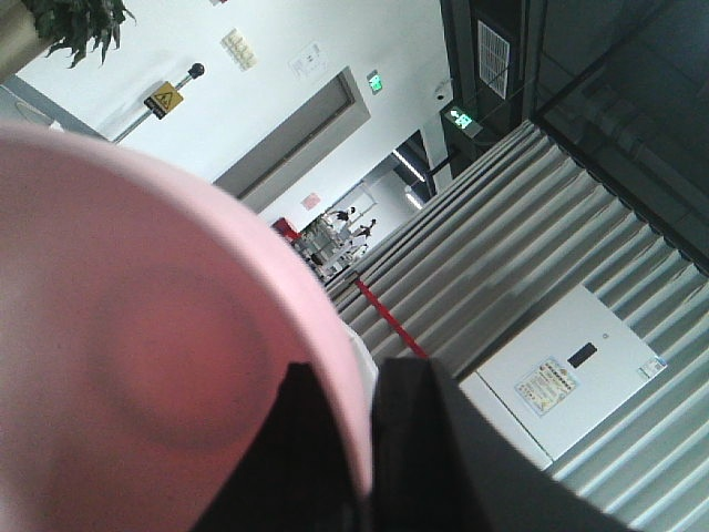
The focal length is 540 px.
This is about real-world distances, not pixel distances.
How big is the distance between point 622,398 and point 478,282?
1.161m

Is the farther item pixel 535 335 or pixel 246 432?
pixel 535 335

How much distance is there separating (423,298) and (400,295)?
0.157 m

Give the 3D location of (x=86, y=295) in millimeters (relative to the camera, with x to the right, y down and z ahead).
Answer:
(-76, 11, 153)

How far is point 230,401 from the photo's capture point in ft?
0.517

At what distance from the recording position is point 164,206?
12.9cm

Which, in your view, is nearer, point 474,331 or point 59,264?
point 59,264

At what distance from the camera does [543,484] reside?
0.074 metres

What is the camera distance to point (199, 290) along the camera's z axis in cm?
15.4

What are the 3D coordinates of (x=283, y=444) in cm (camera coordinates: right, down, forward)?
(-1.3, 3.2, 9.3)

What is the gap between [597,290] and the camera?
312.5 centimetres

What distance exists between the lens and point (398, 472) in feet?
0.291

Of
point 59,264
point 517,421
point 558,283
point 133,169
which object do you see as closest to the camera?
point 133,169

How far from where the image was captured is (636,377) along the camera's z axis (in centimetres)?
261.4

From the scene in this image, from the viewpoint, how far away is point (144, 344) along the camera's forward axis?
158mm

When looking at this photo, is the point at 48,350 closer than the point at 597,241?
Yes

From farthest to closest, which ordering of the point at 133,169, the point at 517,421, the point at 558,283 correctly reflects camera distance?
1. the point at 558,283
2. the point at 517,421
3. the point at 133,169

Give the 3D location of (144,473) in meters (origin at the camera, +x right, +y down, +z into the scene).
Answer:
(-0.060, 0.061, 0.152)

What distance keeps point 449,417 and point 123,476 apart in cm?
10.6

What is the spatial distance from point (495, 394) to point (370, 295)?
1.178 metres

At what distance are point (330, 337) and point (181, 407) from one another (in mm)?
80

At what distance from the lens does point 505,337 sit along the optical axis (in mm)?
3392

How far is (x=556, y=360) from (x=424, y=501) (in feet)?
9.342
